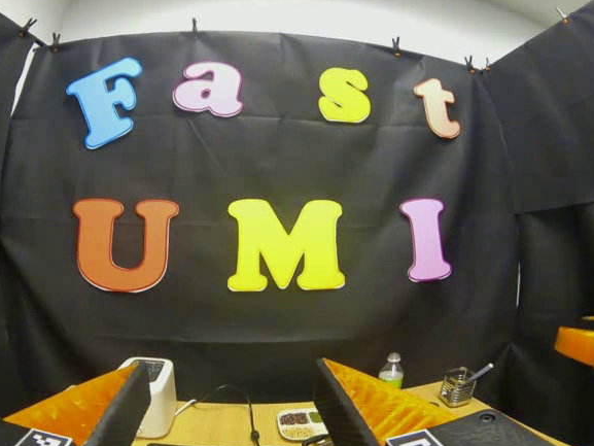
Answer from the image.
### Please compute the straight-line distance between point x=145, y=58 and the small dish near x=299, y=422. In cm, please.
Close to 138.8 cm.

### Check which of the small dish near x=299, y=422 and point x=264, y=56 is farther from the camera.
That's point x=264, y=56.

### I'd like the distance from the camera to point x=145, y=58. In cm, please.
Somewhere near 96.9 cm.

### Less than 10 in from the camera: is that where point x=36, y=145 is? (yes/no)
no

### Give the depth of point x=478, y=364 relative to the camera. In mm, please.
903 mm.

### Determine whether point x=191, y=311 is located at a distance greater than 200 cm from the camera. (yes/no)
no

